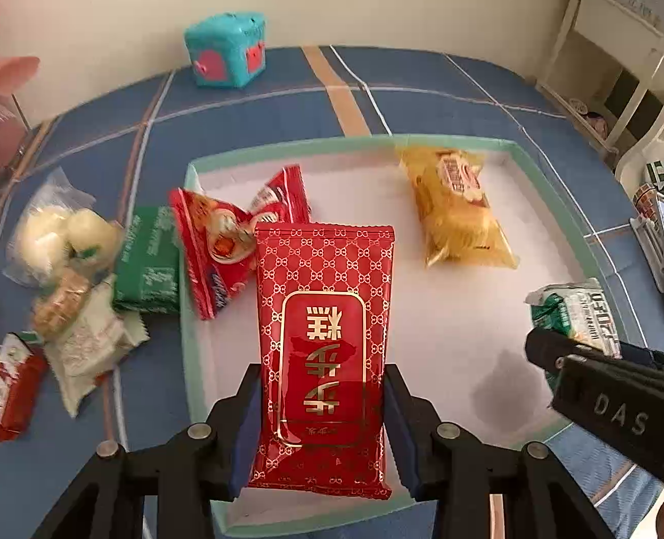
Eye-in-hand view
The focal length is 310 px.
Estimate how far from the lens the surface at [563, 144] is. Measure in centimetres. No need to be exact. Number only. 33
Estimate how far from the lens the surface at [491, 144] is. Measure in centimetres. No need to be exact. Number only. 25
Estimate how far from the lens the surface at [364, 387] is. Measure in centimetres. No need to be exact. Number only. 11
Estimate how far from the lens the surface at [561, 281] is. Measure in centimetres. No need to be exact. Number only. 21
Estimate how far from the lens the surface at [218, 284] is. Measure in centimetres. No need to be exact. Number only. 16
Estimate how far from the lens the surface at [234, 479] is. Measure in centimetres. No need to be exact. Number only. 6
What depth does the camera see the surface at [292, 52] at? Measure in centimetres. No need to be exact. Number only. 38
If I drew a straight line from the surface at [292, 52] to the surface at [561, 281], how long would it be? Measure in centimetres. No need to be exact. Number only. 44
